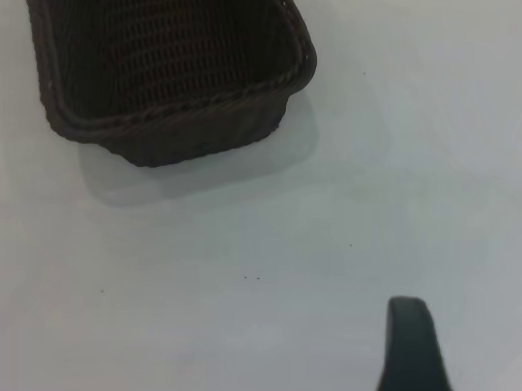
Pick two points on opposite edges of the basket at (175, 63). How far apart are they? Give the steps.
True span ≈ 19.8 cm
Edges: (37, 61), (315, 61)
Span in pixels = 315 - 37 = 278 px
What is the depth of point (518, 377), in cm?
42.8
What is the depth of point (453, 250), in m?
0.478
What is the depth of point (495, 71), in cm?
57.8
